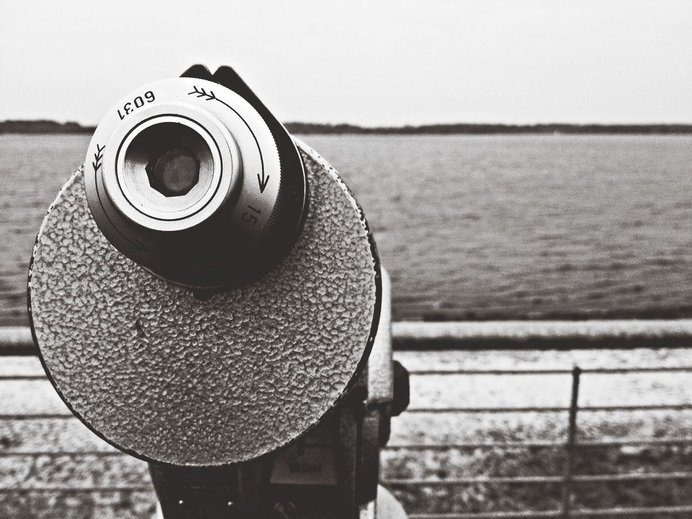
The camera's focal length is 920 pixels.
camera to the circular dial distance pls
In centimeters, please.
It's roughly 35 cm from the lens.
Is the textured metal housing less than 20 cm away from where the picture was taken? Return a boolean.
false
Estimate how far from the lens the surface at 152,325 is. In centimeters, please.
I'd say 39 cm.
Estimate the camera's range to the surface at 202,370. In centimeters, please.
39 cm from the camera.
Are the camera and the surface at 300,259 separated by more than 75 cm? Return a boolean.
false
From the camera, how far is the surface at 84,234? In centimeters, please.
I'd estimate 39 cm.
